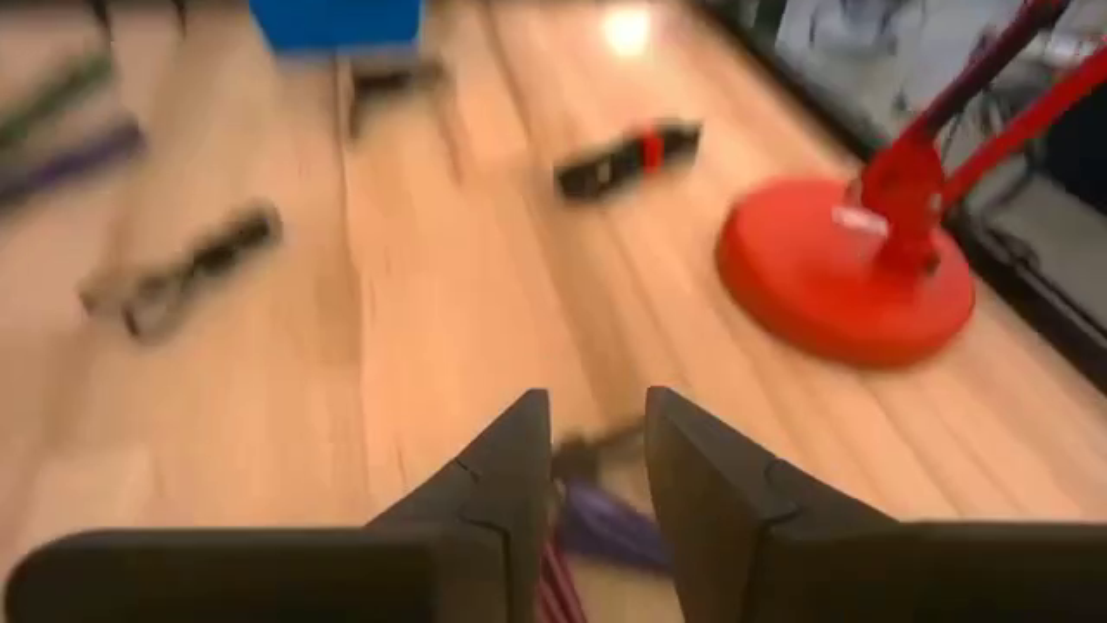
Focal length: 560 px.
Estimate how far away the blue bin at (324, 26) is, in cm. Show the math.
True span ≈ 13.0 cm
Edges: (260, 26), (419, 26)
Apparent span = 419 − 260 = 159 px
Distance from the camera = focal length × true span ÷ apparent span = 560 × 13.0 ÷ 159 = 45.8 cm
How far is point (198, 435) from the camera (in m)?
0.253
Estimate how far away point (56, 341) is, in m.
0.281
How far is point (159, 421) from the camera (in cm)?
25.7
